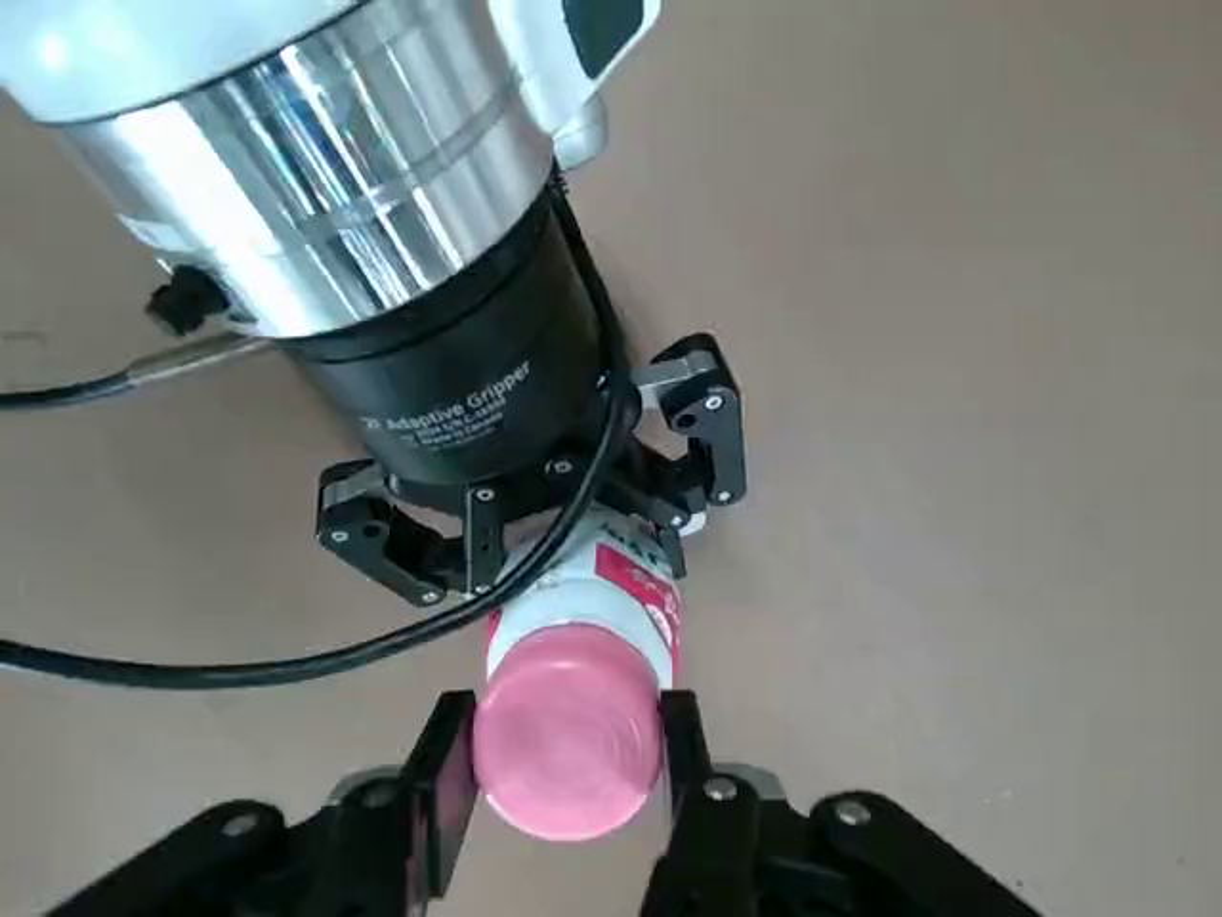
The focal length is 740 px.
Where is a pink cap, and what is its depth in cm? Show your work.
Location: (568, 747)
Edge pixels: (568, 625), (568, 839)
Apparent size = 839 - 625 = 214 px
True size ~ 4.1 cm
Depth = focal length * true size / apparent size = 740 * 4.1 / 214 = 14.2 cm
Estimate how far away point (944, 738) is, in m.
0.362
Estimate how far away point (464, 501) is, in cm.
21.5
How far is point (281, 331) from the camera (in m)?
0.142
